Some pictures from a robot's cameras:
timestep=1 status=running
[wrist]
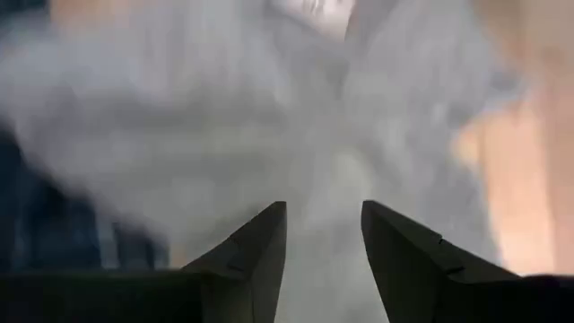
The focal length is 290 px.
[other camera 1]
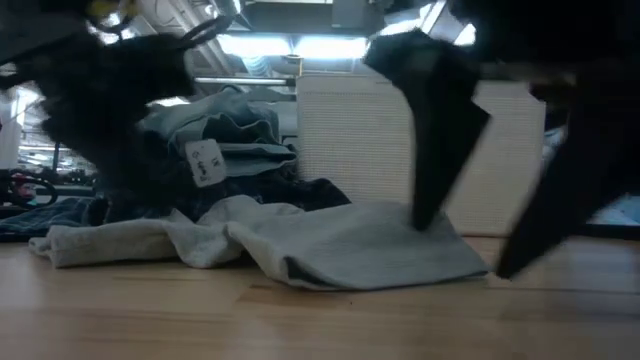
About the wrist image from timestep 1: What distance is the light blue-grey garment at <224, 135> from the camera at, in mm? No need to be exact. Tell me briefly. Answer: It's 145 mm away.
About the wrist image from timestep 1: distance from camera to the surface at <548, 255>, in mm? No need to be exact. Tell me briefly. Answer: Roughly 162 mm.
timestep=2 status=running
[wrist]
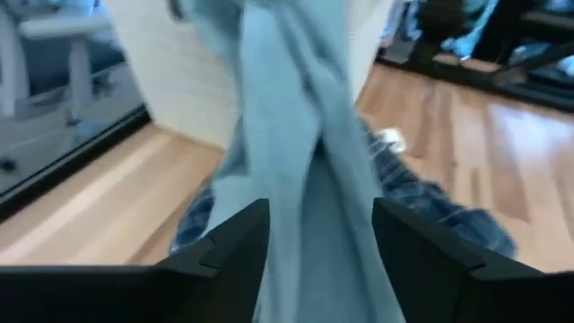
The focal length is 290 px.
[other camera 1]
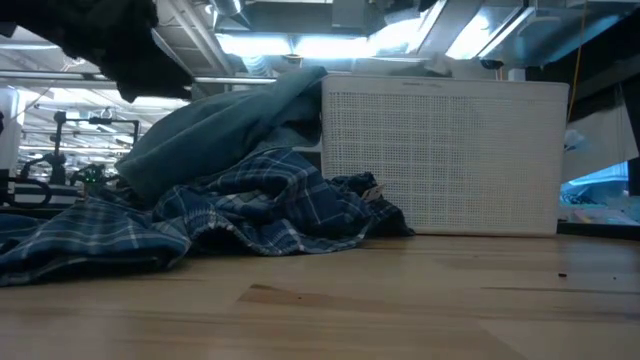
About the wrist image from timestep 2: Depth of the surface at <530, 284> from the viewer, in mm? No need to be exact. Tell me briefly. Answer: Depth: 42 mm.
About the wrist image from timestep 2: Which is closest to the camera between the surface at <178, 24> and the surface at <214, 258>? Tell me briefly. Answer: It's the surface at <214, 258>.
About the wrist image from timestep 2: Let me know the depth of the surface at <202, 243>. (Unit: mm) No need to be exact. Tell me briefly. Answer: Around 70 mm.
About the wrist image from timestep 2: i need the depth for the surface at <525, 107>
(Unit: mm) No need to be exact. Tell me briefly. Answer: Depth: 544 mm.
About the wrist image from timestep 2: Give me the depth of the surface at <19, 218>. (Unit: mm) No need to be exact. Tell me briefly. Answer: That's 298 mm.
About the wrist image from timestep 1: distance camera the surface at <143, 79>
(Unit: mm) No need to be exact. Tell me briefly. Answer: Looks like 145 mm.
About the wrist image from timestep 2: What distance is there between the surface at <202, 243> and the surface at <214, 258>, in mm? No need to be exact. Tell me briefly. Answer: It's about 9 mm.
